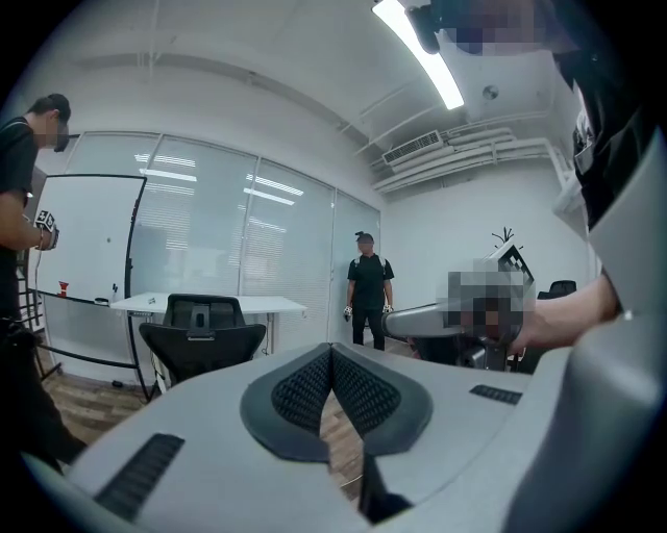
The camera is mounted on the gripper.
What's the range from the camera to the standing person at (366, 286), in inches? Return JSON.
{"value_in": 71.1}
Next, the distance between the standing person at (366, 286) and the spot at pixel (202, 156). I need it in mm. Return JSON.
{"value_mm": 2202}
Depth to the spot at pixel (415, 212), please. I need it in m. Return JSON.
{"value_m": 2.389}
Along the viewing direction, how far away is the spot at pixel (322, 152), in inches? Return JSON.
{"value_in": 74.0}
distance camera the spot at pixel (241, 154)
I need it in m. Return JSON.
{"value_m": 1.273}
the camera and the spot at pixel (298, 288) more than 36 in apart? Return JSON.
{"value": true}
